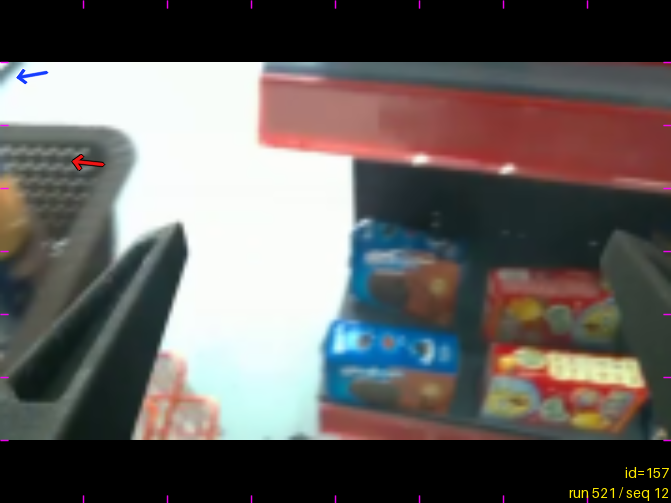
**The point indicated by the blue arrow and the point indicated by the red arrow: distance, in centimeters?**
212 cm.

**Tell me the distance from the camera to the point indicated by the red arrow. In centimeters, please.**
36 cm.

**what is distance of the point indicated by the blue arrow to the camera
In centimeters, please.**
211 cm.

